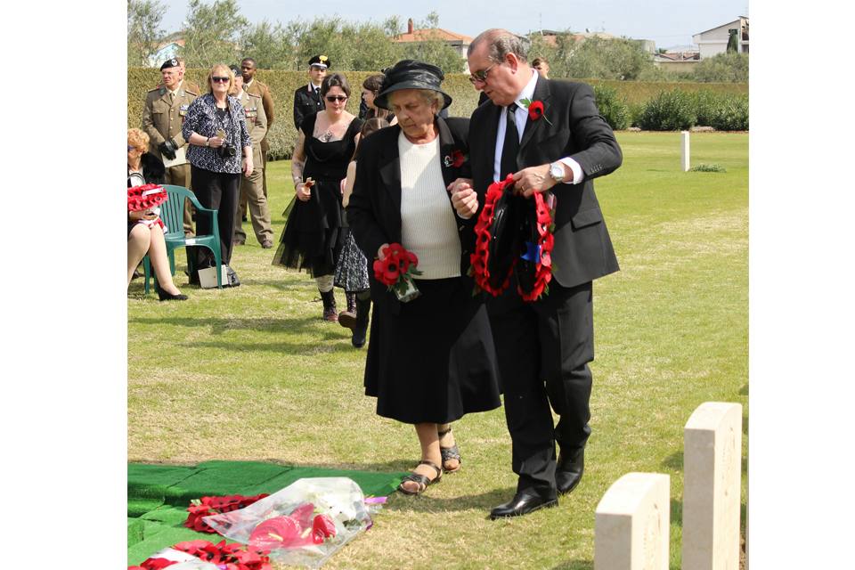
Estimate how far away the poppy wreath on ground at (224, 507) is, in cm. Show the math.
Endpoints: (191, 500), (269, 495)
Real size ≈ 35.7 cm
Apparent size = √((269 - 191)² + (500 - 495)²) = 78 px
Focal length ≈ 850 px
Depth = focal length × real size / apparent size = 850 × 35.7 / 78 = 389.0 cm
